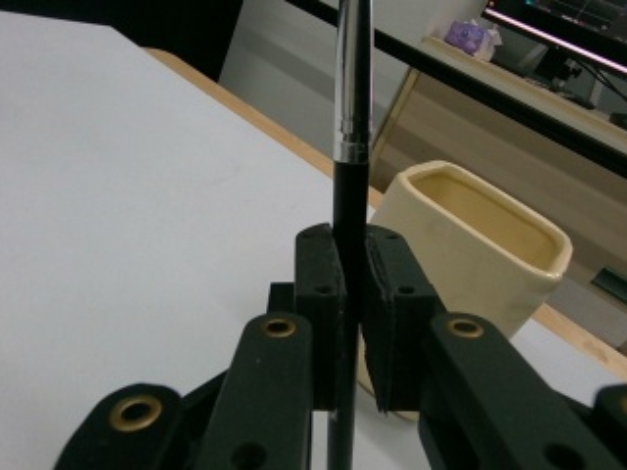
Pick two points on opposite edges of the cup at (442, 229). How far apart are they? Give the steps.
Physical size ≈ 7.7 cm
Opposite edges: (386, 194), (547, 294)
Apparent size = sqrt((547 - 386)^2 + (294 - 194)^2) = 190 px
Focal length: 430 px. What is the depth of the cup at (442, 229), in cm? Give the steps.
Depth = focal length * physical size / apparent size = 430 * 7.7 / 190 = 17.4 cm
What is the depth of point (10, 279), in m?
0.203
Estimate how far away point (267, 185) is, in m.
0.381
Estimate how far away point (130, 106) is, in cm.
40.7
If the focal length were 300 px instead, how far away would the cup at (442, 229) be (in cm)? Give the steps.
Depth = focal length * physical size / apparent size = 300 * 7.7 / 190 = 12.2 cm
